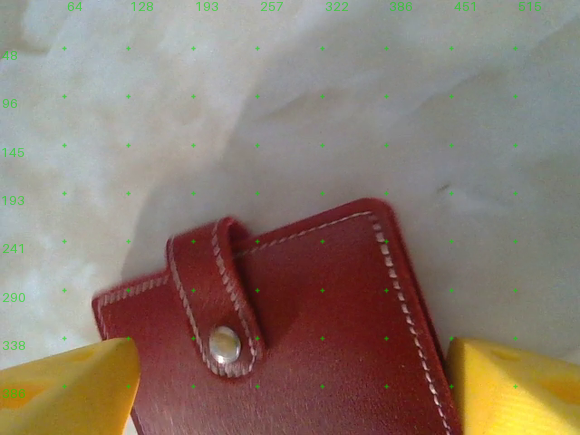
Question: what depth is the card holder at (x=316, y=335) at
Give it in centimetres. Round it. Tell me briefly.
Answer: Measured from the camera, the card holder at (x=316, y=335) is 10 centimeters away.

